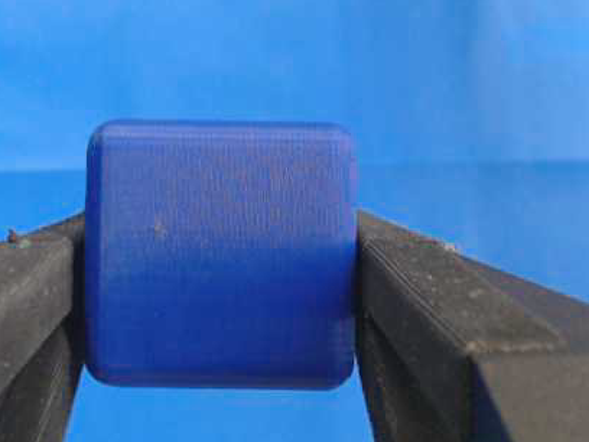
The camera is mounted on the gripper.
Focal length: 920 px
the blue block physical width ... 4.2 centimeters.
